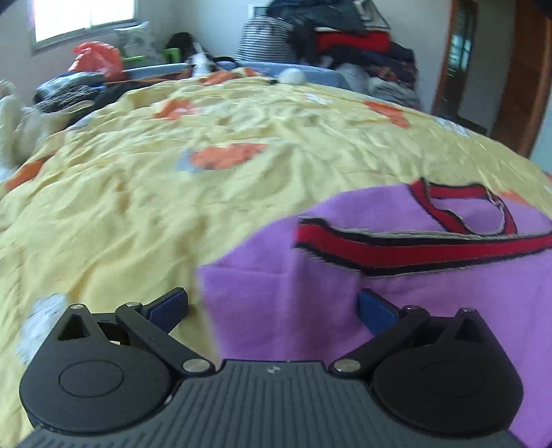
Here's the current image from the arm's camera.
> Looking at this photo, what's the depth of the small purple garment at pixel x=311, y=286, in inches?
5.4
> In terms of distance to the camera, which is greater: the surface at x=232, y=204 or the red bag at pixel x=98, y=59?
red bag at pixel x=98, y=59
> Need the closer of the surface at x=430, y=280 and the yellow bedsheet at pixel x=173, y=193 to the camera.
surface at x=430, y=280
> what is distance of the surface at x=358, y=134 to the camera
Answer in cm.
33.2
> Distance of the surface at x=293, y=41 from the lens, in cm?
137.1
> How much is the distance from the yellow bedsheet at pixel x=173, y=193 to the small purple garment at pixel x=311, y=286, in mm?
142
